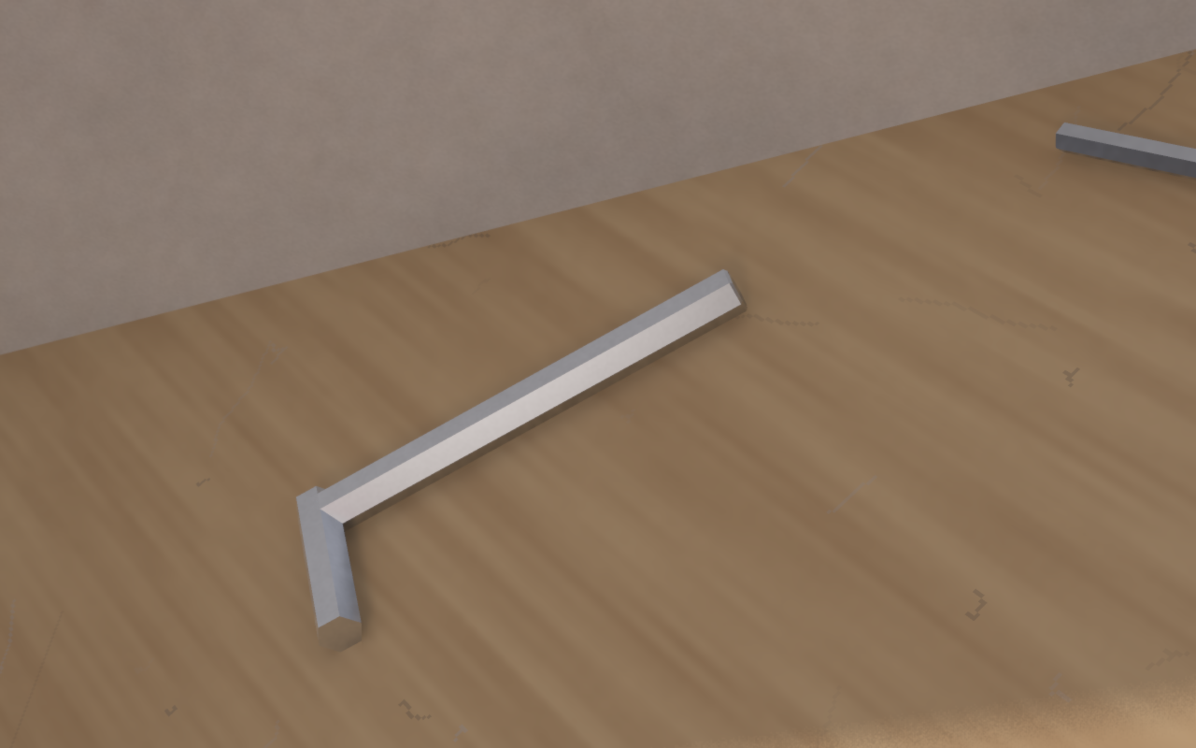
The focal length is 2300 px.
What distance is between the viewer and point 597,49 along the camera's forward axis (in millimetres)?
379

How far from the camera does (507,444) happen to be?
1.224 feet

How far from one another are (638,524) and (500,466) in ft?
0.109

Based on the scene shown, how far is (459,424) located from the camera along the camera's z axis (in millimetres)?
371

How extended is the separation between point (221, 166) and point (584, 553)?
113 mm

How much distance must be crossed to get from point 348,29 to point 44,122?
6.6 cm

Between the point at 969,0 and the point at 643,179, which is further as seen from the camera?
the point at 643,179

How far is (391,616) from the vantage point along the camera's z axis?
359 mm

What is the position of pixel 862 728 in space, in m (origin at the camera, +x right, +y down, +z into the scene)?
(0.035, 0.046, 0.302)

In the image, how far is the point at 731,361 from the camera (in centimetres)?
36.1

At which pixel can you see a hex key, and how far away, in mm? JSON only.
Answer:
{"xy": [486, 436], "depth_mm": 370}

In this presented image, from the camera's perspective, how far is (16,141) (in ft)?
1.371

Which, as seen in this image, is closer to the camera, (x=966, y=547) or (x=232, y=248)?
(x=966, y=547)

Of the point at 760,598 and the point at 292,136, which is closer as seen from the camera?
the point at 760,598

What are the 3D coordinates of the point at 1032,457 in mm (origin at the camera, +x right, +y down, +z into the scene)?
(60, 12, 319)

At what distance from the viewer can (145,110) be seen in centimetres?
40.7

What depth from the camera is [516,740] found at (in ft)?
1.080

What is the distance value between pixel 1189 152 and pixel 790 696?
0.101 m
